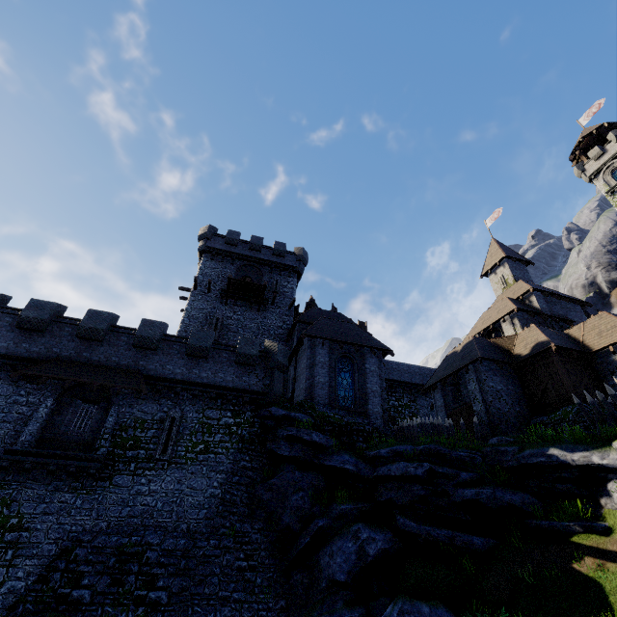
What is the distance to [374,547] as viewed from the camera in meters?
12.9

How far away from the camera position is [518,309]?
1057 inches

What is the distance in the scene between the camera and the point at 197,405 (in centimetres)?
1803

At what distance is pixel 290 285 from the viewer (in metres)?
32.2

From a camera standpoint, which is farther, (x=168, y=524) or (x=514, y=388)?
(x=514, y=388)

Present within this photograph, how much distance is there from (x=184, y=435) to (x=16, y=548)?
745 cm

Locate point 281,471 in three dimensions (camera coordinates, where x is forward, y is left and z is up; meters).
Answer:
(16.69, 1.49, -8.84)

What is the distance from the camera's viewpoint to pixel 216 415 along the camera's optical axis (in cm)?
1805

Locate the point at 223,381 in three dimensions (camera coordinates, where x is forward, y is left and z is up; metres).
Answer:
(18.81, 5.20, -4.44)

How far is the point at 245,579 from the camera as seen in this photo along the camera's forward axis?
14039 millimetres

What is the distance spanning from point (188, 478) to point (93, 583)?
4.89 metres

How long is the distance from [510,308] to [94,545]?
3221cm

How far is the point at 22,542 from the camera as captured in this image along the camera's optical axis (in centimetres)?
1313

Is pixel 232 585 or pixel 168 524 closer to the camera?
pixel 232 585

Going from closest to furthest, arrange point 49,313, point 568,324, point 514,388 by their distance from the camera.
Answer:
point 49,313 → point 514,388 → point 568,324

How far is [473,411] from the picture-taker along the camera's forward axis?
2161 cm

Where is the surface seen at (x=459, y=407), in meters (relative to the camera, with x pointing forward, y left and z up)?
(23.06, -11.28, -7.39)

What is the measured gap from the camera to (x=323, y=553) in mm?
13797

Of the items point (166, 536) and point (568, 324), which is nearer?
point (166, 536)

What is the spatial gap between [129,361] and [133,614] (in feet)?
37.1

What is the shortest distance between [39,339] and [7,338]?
1.43 m

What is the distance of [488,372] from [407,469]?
11126mm

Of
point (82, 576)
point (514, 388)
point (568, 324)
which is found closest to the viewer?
point (82, 576)
